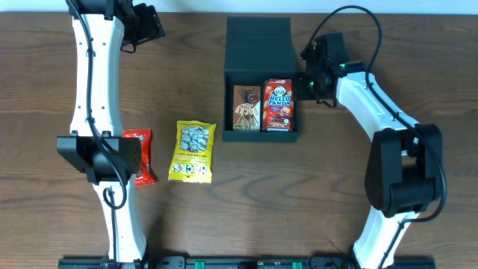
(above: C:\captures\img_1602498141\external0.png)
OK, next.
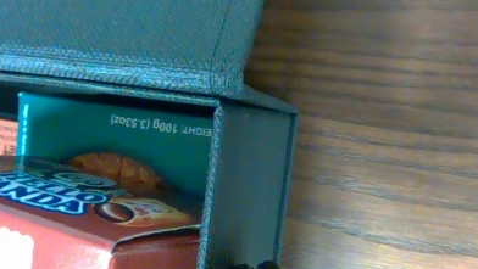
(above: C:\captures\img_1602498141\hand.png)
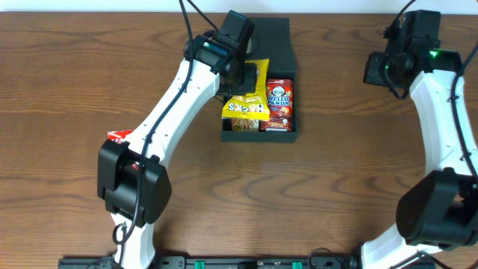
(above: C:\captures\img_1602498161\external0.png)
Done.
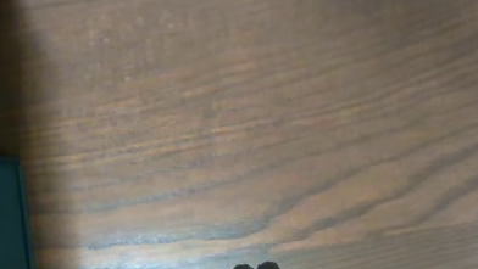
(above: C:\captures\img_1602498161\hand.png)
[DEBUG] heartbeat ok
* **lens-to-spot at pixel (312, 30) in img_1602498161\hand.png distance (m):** 0.270
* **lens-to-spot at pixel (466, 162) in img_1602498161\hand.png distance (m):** 0.254
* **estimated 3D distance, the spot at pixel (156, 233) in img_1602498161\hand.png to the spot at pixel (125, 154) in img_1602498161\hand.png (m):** 0.059
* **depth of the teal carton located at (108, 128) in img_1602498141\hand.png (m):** 0.121
